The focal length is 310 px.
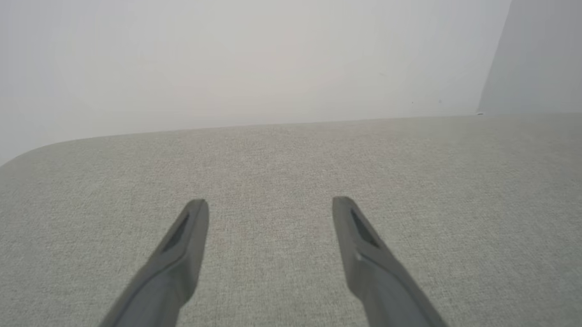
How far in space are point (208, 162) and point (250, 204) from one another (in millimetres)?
106

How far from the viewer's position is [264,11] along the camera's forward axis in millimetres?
575

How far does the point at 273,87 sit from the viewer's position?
0.655 meters

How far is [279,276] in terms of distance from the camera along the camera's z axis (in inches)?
9.40

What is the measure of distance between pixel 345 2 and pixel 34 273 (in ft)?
2.030

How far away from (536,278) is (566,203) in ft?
0.376

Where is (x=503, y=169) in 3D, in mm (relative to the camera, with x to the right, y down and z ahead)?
(234, 7, 349)

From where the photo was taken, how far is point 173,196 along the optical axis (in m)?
0.321

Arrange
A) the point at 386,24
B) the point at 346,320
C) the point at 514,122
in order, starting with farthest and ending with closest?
1. the point at 386,24
2. the point at 514,122
3. the point at 346,320

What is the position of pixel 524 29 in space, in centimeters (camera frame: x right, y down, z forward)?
(49.7, -28.6, 65.7)

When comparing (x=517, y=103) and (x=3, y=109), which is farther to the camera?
(x=517, y=103)

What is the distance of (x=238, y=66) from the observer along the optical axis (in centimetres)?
62.0

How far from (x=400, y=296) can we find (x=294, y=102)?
2.090 ft

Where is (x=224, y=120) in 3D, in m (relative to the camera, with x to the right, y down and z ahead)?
(-0.147, -0.097, 0.674)

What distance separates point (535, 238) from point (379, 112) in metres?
0.498

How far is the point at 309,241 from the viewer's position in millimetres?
265

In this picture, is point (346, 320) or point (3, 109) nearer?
point (346, 320)

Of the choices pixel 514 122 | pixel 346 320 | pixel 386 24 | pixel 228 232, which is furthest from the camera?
pixel 386 24

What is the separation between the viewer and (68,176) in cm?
36.8

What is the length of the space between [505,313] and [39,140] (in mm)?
806

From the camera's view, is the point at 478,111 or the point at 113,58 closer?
the point at 113,58

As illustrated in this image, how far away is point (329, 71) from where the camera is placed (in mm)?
659

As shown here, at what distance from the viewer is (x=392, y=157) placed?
1.220ft
